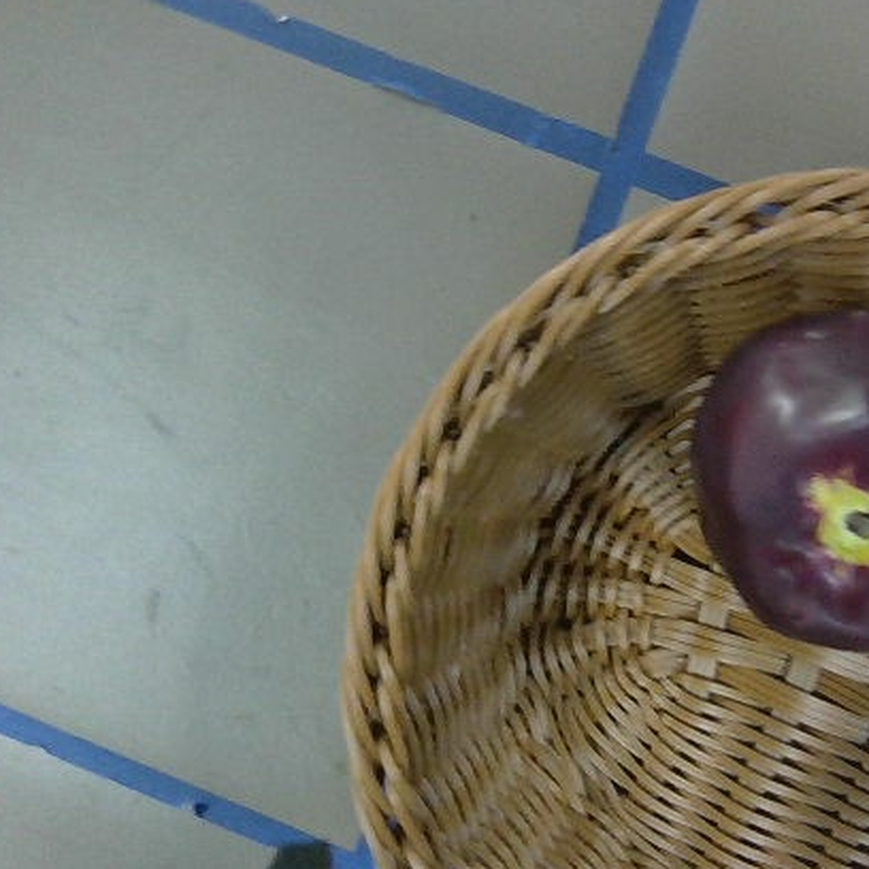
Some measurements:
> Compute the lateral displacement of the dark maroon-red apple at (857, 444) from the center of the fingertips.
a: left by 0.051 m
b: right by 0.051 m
b
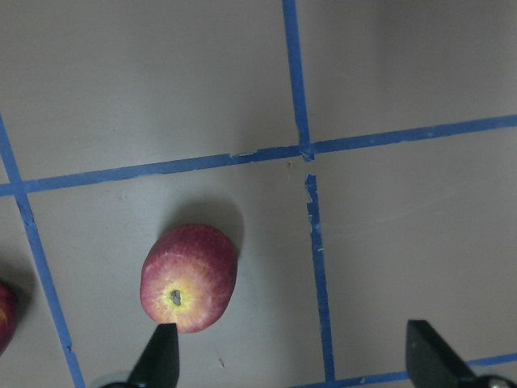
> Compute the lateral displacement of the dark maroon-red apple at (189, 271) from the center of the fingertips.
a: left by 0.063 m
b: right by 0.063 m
a
